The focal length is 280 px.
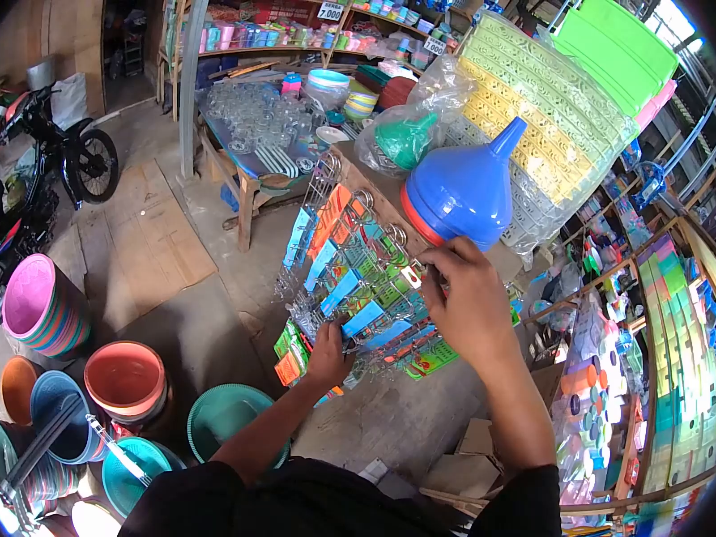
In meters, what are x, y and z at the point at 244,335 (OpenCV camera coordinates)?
(-0.577, 0.342, 1.299)

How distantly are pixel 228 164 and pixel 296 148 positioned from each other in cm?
48.5

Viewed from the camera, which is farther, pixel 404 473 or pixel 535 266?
pixel 404 473

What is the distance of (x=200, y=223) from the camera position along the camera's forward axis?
1.511 meters

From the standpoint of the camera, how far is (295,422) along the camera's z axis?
393 millimetres

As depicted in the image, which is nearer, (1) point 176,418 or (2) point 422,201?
(2) point 422,201

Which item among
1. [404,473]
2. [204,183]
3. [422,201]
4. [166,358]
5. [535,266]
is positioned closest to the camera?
[422,201]

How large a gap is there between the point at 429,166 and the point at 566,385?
1.542 m

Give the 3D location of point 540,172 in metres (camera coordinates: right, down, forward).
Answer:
(0.251, -0.131, 0.300)

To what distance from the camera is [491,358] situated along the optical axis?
0.232 meters

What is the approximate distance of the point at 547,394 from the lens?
51.36 inches

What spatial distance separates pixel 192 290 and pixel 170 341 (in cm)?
30.4

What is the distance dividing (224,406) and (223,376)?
0.299m

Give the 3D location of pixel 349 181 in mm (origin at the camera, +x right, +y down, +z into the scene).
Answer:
(-11, -122, 374)

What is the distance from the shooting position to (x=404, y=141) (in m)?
0.332

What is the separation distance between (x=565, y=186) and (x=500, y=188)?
10.8 centimetres

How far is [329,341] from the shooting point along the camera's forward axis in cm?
49.6

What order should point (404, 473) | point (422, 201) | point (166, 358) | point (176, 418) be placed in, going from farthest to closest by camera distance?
1. point (404, 473)
2. point (166, 358)
3. point (176, 418)
4. point (422, 201)

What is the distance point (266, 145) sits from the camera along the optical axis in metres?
1.229

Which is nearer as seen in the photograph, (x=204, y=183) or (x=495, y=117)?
(x=495, y=117)

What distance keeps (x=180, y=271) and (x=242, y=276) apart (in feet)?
1.203

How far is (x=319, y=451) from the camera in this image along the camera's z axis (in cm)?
116.8

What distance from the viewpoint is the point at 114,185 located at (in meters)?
1.265
